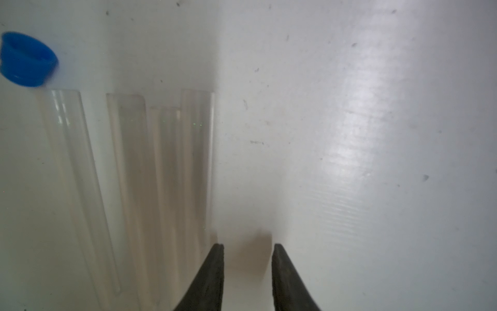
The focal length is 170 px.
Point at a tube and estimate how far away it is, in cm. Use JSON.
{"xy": [61, 106], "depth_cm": 9.8}
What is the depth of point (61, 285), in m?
0.15
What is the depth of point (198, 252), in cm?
11.5
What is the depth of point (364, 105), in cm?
7.7
